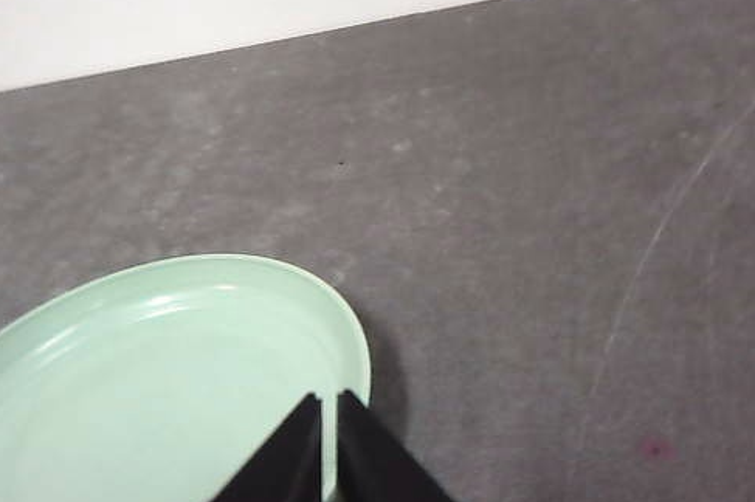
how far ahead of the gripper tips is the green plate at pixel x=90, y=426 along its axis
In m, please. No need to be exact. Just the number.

0.15

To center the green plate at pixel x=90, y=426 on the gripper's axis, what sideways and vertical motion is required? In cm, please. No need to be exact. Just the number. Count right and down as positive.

[-10, 11]

